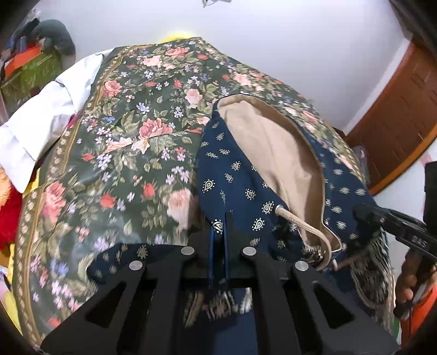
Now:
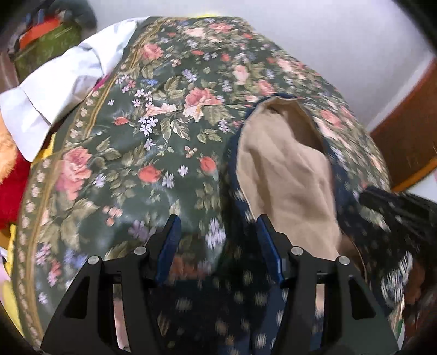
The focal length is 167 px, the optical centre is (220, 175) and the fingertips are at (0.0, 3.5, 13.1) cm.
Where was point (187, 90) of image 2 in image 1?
[141, 122]
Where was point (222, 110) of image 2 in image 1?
[166, 139]
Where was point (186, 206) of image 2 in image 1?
[136, 224]
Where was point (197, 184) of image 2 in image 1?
[142, 207]
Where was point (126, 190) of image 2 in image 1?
[91, 214]
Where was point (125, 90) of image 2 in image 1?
[89, 129]
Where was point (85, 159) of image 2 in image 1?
[61, 192]
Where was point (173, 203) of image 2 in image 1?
[126, 223]
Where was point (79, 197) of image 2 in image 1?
[58, 221]
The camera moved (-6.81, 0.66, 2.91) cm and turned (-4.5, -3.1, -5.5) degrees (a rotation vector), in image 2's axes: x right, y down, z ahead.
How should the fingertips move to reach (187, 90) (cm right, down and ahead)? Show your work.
Same point in image 1: (141, 122)
Lens distortion: too large to triangulate
Depth: about 24.8 cm
Right of the camera: about -5.4 cm
Down from the camera: about -14.1 cm
Offset = (right, down, depth) - fingertips = (-5.4, -14.1, 24.8) - (0.0, 3.5, 13.1) = (-5.4, -17.6, 11.7) cm
Between the fingers? no
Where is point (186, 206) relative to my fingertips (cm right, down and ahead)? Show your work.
Same point in image 1: (136, 224)
Lens distortion: too large to triangulate
Depth: about 17.1 cm
Right of the camera = (x - centre x) * depth / focal length = (186 - 220) * 17.1 / 167 = -3.5 cm
Down from the camera = (y - centre y) * depth / focal length = (206 - 175) * 17.1 / 167 = 3.2 cm
Offset = (right, down, depth) - fingertips = (-3.5, 3.2, 17.1) - (0.0, 3.5, 13.1) = (-3.5, -0.3, 4.0) cm
Between the fingers? no
